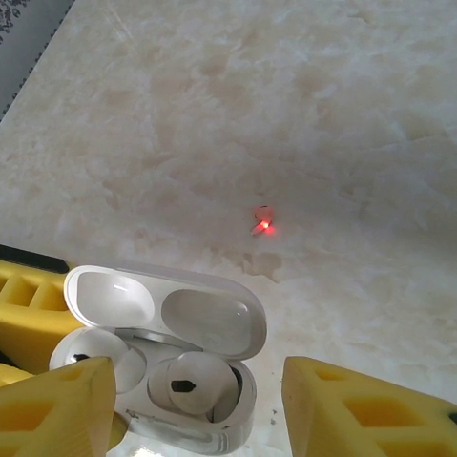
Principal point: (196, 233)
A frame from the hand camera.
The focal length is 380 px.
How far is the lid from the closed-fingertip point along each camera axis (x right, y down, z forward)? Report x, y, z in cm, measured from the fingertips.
[0.2, -1.4, 0.8]
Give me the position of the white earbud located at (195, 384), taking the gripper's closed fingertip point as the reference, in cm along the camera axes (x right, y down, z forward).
[-0.1, 0.3, 0.1]
